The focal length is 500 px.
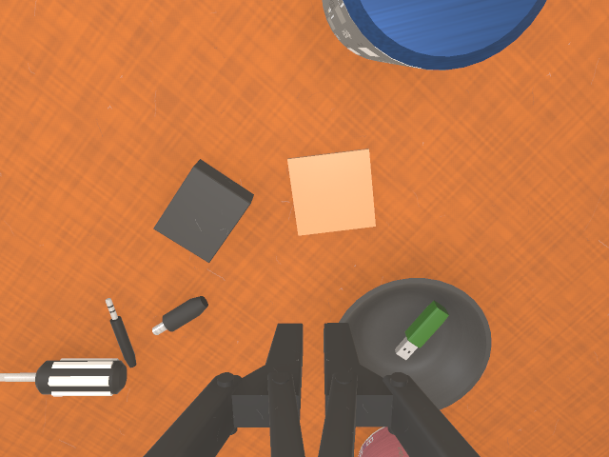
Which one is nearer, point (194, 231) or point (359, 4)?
point (359, 4)

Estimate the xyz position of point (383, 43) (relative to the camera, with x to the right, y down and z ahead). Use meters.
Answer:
(0.024, -0.055, 0.149)

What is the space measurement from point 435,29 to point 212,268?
0.662 feet

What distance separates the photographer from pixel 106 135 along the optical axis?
27.8cm

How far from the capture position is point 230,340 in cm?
32.1

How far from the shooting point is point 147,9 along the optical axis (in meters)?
0.257

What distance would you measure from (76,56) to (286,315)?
7.33 inches

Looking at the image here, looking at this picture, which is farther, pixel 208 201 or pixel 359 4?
pixel 208 201

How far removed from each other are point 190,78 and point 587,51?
0.210 meters

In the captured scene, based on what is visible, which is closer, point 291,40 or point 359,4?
point 359,4

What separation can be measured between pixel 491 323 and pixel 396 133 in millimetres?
137

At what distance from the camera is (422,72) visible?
0.266m

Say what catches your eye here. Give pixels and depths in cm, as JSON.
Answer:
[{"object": "tile", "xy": [332, 191], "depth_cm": 28.6}, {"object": "bowl", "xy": [441, 355], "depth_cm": 31.8}, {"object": "block", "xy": [204, 210], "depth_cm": 27.3}, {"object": "screwdriver", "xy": [73, 377], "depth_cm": 30.7}, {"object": "plug", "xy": [422, 329], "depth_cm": 29.9}]

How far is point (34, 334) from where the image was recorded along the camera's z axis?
1.050 ft

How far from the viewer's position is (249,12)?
25.7 centimetres

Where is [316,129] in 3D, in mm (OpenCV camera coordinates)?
(7, -54, 277)

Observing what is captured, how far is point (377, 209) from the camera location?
292 millimetres

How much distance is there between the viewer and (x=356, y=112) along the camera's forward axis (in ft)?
0.897
